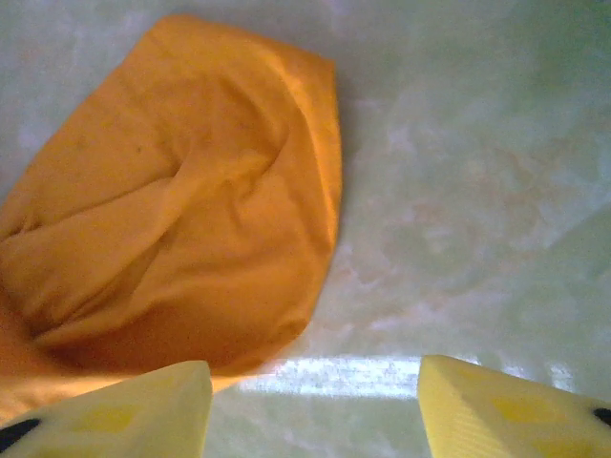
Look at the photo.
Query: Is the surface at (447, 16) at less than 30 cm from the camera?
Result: yes
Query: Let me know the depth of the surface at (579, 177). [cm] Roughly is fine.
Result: 17
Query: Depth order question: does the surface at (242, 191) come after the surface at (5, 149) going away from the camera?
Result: no
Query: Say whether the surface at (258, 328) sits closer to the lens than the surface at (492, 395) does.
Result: no
